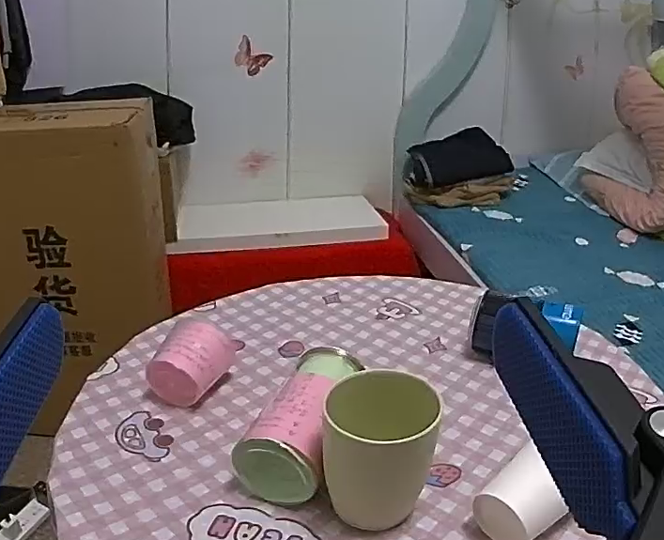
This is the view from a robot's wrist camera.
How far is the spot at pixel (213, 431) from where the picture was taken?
Approx. 19.7 in.
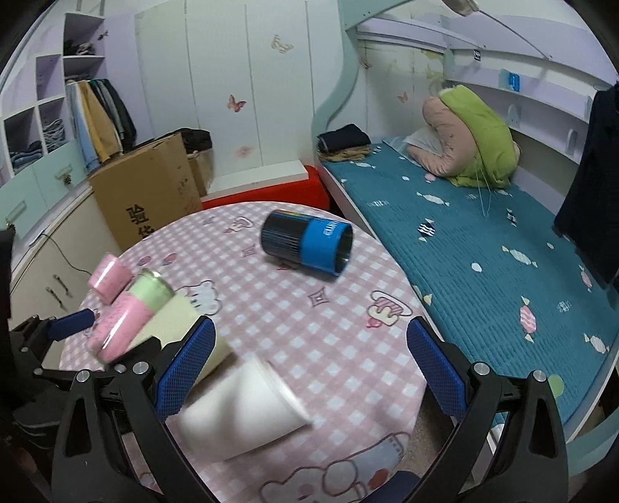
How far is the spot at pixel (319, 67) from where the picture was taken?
Approx. 49.9 in.
